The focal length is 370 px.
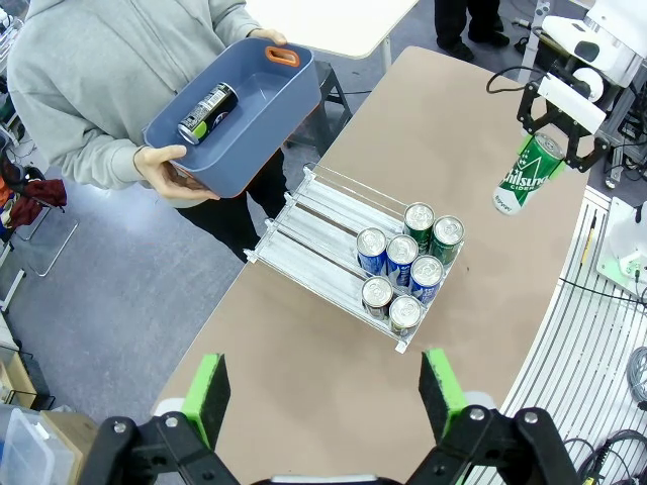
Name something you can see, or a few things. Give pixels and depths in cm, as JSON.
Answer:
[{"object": "dispenser lanes", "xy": [313, 228], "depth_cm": 76.8}, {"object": "dark can", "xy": [208, 112], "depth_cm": 58.1}]

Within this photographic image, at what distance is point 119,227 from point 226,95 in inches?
71.38

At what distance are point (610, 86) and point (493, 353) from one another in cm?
50.1

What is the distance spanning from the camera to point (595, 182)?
156.1 centimetres

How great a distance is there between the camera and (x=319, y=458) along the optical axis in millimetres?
599

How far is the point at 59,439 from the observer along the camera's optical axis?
3.806ft

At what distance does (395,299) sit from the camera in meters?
0.562

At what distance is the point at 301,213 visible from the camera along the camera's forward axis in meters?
0.786

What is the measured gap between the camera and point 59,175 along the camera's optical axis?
2380 millimetres

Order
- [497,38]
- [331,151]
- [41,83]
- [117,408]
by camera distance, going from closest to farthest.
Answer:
[41,83]
[331,151]
[117,408]
[497,38]

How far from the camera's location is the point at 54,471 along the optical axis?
0.985m

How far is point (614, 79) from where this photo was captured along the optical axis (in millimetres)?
279

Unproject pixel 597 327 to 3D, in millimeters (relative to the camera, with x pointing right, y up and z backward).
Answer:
(662, -202, -691)

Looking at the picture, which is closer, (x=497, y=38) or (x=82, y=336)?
(x=82, y=336)

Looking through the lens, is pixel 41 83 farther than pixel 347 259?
No

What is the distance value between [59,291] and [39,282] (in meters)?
0.271

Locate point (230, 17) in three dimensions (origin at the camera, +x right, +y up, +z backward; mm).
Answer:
(-203, 489, -658)

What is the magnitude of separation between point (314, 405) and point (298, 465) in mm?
125
